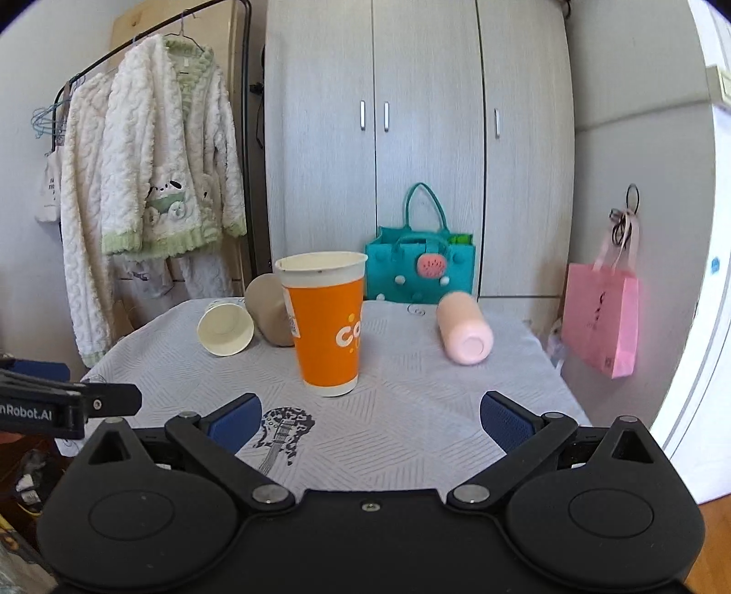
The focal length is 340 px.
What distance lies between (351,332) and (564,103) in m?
1.132

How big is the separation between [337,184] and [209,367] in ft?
2.505

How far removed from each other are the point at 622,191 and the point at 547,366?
0.718m

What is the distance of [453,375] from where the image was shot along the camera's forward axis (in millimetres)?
366

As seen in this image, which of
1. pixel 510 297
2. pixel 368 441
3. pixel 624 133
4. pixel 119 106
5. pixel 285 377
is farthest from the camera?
pixel 510 297

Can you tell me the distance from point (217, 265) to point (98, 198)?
0.478 metres

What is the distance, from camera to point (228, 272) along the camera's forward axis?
1.115 meters

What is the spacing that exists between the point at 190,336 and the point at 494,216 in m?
0.932

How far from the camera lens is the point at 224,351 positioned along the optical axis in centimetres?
39.9

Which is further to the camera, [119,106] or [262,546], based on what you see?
[119,106]

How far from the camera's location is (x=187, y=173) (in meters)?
0.705

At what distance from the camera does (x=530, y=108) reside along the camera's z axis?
2.801 feet

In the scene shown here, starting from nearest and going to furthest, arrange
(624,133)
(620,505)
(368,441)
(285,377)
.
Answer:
(620,505) < (368,441) < (285,377) < (624,133)

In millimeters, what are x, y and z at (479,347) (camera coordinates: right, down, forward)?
(125, 32, 368)

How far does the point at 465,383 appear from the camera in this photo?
351 mm

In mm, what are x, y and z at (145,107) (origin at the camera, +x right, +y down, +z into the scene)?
(-511, -483, 537)

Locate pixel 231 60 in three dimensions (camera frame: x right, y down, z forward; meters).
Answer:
(-0.489, -0.918, 0.873)

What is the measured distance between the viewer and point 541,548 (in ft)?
0.126

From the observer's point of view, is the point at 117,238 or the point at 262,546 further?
the point at 117,238

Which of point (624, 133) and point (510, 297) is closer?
point (624, 133)

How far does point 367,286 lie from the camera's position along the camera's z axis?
3.026ft

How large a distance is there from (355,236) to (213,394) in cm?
79.6

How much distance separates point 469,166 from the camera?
94.0 centimetres
